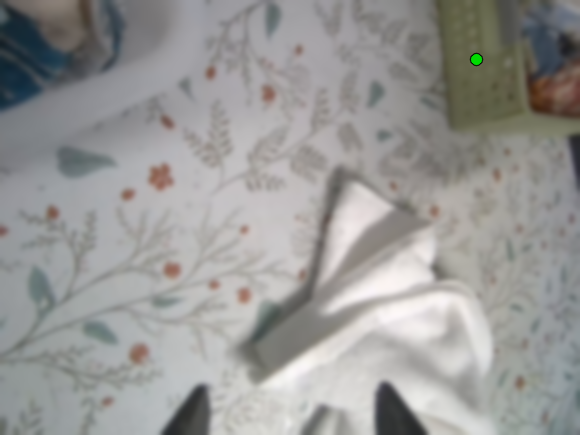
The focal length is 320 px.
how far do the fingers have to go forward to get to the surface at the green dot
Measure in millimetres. 302 millimetres
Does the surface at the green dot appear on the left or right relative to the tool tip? right
